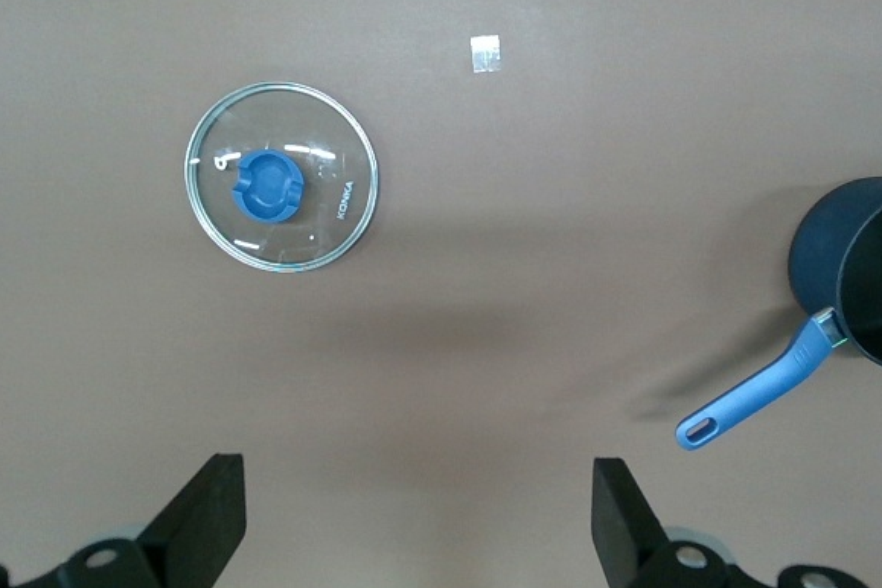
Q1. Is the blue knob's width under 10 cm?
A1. Yes

